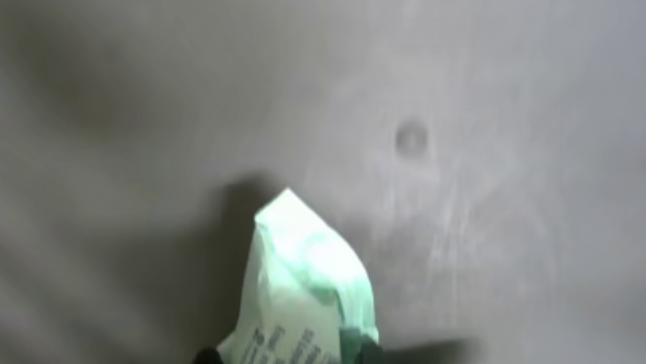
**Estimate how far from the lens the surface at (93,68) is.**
10.0 cm

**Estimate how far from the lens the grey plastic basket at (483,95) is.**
11.0 cm

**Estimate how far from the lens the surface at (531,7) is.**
11.0 cm

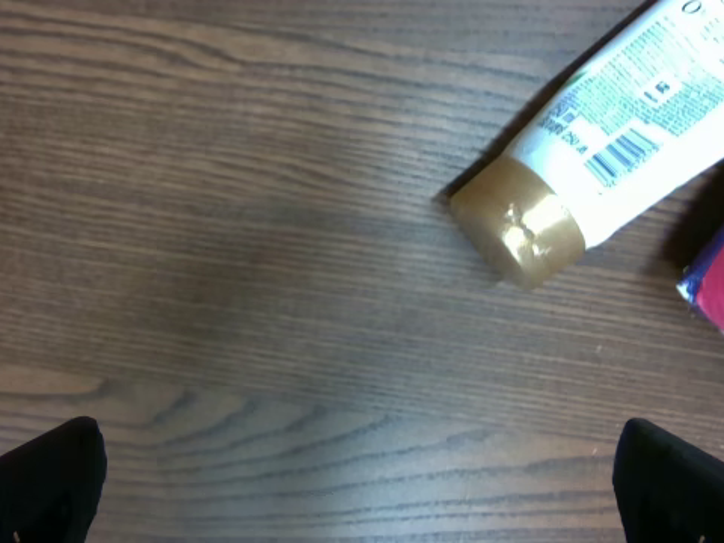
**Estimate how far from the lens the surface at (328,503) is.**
23.9 cm

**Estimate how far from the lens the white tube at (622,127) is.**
17.3 cm

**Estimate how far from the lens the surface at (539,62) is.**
20.6 cm

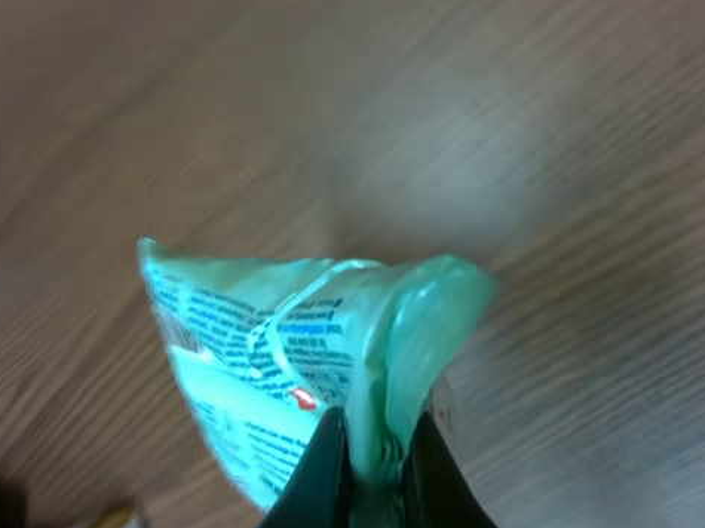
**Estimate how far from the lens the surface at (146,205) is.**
30.5 cm

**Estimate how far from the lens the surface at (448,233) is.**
24.9 cm

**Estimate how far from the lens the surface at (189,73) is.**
28.7 cm

